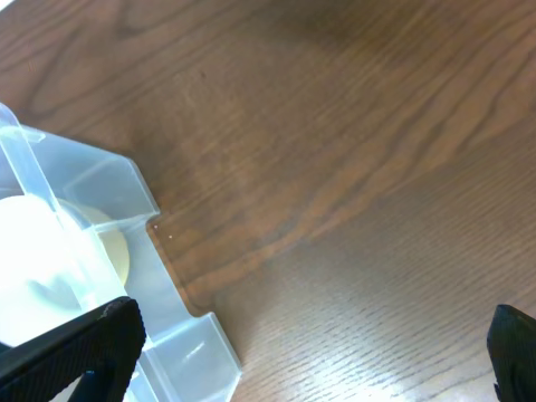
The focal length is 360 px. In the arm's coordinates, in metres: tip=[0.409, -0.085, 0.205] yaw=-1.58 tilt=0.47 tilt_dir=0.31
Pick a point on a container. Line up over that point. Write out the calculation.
Container: pixel (17, 161)
Where the gripper would land: (351, 243)
Offset right in the image ≈ -0.188 m
Offset up in the image ≈ 0.057 m
Image right, in the arm's axes = (cos(yaw), sin(yaw)) = (cos(-1.58), sin(-1.58)) = (-0.009, -1.000)
Image up, in the arm's axes = (-sin(yaw), cos(yaw)) = (1.000, -0.009)
Move = offset right × image right + offset up × image up = -0.188 × (-0.009, -1.000) + 0.057 × (1.000, -0.009) = (0.059, 0.187) m
New position = tip + move = (0.409, -0.085) + (0.059, 0.187) = (0.468, 0.102) m
Length of the move = √(0.059² + 0.187²) = 0.196 m
Lined up already (within 0.02 m)? 0.196 ≥ 0.02, so no
